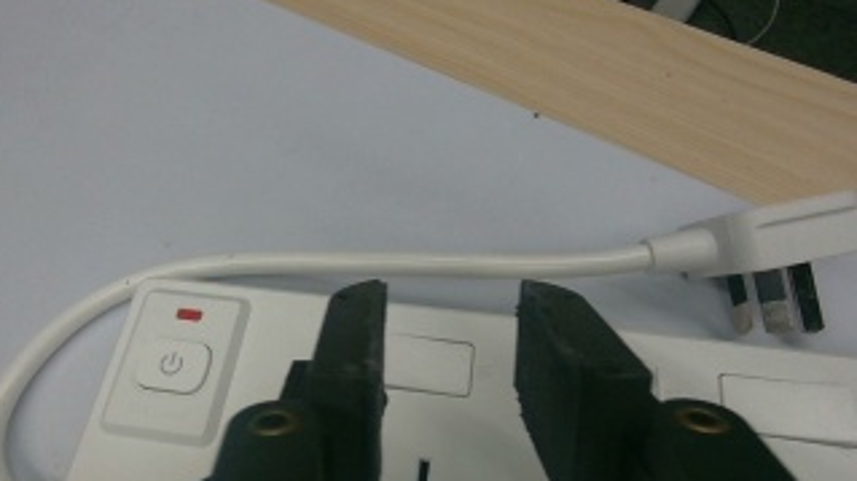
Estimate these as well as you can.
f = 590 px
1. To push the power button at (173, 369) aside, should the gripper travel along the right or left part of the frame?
Left
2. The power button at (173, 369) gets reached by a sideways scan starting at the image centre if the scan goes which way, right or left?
Left
